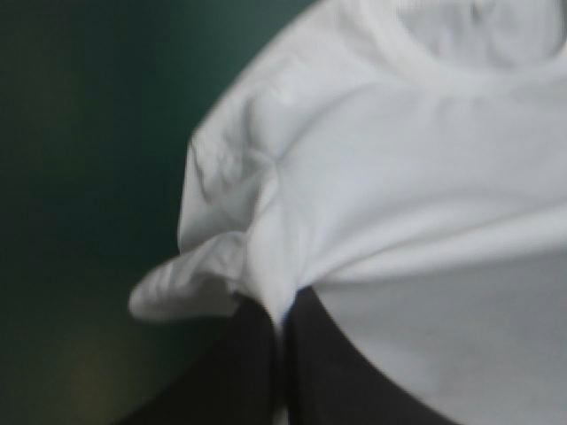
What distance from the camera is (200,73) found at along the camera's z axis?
0.35 m

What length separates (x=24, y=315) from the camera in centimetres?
33.3

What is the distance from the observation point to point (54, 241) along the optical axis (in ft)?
1.11

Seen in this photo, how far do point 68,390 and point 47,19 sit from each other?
290mm

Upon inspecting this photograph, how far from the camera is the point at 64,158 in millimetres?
347

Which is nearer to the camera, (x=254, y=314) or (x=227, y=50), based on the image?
(x=254, y=314)

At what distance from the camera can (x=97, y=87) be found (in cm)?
35.2

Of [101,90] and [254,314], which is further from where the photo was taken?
[101,90]

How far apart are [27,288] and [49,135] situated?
0.391 feet

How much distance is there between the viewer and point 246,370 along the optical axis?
0.07 meters

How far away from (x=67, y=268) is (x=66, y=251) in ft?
0.04

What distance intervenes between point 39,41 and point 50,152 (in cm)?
9.3

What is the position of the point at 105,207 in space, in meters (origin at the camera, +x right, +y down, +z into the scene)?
(-0.135, 0.013, 0.342)

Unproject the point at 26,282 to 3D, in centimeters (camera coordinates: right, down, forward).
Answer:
(-19.2, 6.9, 33.6)

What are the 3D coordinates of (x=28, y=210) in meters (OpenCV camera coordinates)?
(-0.194, 0.015, 0.342)

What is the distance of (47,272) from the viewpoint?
0.34 meters

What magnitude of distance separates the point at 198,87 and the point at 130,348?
20.7cm

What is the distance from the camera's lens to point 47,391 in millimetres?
325

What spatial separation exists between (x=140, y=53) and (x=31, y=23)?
9.3cm

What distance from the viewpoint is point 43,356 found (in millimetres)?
329

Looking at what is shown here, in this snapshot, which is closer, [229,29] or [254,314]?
[254,314]
